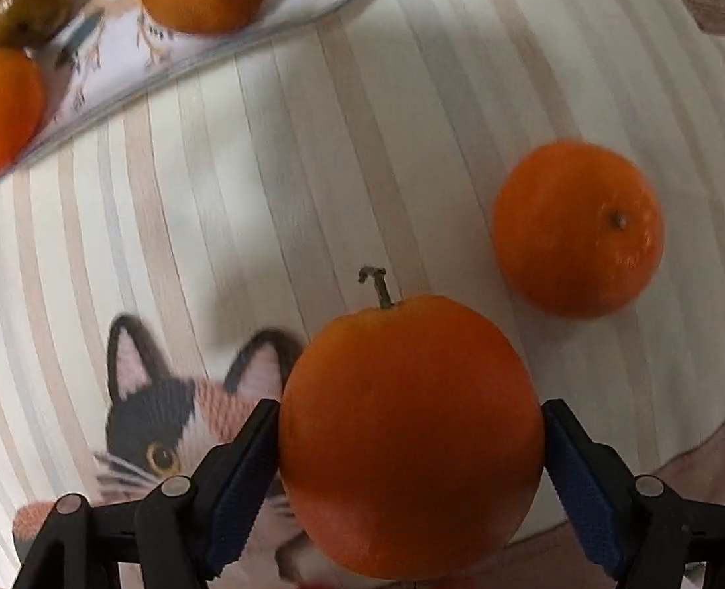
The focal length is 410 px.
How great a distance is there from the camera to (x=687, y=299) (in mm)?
149

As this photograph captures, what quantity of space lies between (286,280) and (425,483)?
3.58 inches

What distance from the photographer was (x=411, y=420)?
8.2 cm

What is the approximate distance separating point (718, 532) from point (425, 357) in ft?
0.26

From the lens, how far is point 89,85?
5.22 inches

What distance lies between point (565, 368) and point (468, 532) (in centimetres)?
9.4

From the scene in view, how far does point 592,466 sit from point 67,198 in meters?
0.21

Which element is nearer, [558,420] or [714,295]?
[558,420]

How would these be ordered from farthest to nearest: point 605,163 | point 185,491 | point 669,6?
point 669,6 → point 605,163 → point 185,491

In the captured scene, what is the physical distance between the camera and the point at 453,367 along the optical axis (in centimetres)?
8.8

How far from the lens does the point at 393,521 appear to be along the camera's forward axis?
7.9cm

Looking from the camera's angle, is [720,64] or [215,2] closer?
[215,2]

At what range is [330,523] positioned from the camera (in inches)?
3.35

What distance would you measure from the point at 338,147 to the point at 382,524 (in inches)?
4.90

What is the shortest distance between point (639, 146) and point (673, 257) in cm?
5.5

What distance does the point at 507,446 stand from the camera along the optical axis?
0.08 metres

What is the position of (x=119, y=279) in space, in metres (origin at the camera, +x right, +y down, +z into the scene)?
(-0.100, -0.006, 0.146)

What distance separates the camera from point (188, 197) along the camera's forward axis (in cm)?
14.5

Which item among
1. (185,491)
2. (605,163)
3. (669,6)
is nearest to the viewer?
(185,491)

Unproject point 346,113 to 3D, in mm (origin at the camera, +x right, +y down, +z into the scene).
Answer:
(-7, -69, 144)

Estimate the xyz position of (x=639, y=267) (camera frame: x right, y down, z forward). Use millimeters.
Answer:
(85, -8, 104)

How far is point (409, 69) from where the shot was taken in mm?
143

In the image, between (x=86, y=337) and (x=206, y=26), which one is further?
(x=86, y=337)
